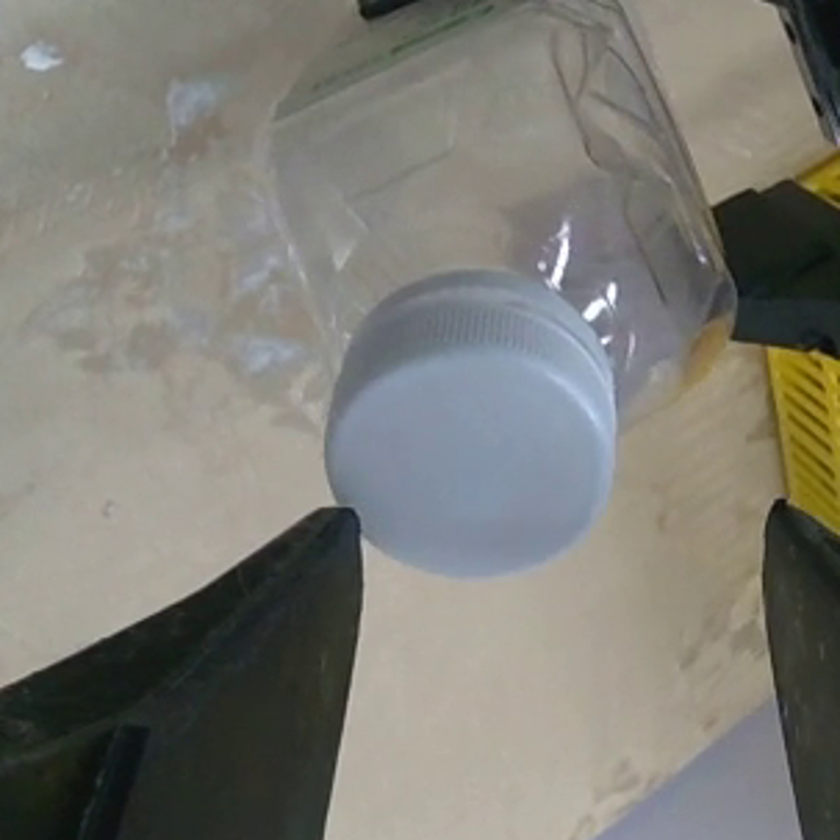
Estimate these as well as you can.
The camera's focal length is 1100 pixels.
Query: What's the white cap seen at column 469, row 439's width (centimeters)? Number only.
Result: 3.9
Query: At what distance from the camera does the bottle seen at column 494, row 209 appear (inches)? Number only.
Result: 7.4
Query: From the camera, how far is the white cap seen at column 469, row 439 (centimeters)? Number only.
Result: 14.8
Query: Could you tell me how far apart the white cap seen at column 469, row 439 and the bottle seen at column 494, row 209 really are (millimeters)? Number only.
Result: 55
